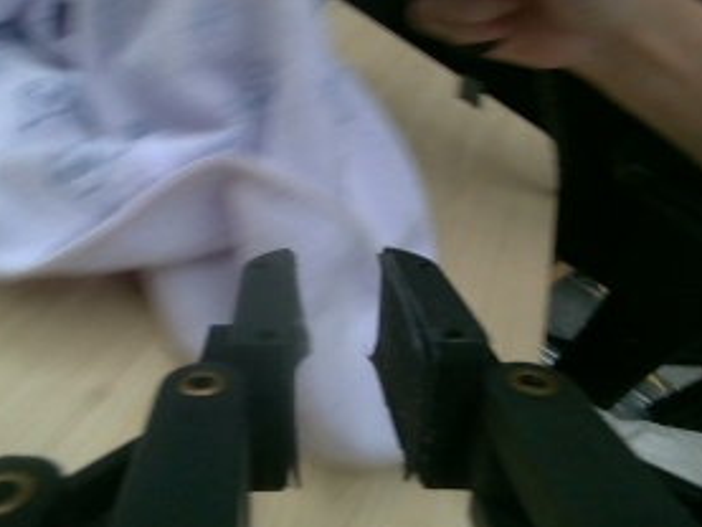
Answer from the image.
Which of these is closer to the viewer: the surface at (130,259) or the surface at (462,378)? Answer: surface at (462,378)
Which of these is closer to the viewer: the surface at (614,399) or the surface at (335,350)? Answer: surface at (335,350)
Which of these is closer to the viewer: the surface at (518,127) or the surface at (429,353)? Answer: surface at (429,353)
